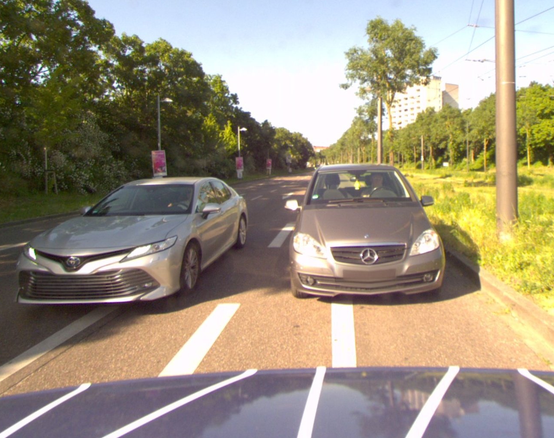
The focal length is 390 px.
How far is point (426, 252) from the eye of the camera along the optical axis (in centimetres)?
438

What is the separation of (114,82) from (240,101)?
2770 cm

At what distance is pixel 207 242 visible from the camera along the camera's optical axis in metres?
6.00

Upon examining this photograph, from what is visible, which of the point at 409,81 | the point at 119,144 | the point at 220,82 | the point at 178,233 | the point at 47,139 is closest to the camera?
the point at 178,233

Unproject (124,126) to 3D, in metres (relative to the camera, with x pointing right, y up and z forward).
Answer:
(-12.39, 7.79, 33.57)

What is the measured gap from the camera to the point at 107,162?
90.6 ft

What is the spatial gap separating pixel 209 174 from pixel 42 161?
69.2ft

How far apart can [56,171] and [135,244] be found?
18.8 metres

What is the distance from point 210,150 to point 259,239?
33474 mm

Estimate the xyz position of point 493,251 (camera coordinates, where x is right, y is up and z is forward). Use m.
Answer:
(3.23, -0.49, 5.56)

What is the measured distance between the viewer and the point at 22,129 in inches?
848

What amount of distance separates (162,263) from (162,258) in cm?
7

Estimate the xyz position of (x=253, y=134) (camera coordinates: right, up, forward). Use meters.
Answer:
(-3.15, 12.88, 59.33)

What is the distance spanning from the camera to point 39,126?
64.7 ft

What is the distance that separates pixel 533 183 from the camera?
20695mm

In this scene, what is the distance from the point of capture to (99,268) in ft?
14.5

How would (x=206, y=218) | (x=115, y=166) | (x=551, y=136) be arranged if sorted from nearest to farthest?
1. (x=206, y=218)
2. (x=115, y=166)
3. (x=551, y=136)

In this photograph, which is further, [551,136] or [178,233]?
[551,136]

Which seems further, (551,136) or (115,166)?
(551,136)

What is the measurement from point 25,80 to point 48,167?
5064 mm

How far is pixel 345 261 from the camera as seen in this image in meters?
4.11

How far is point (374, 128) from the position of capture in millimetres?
29003
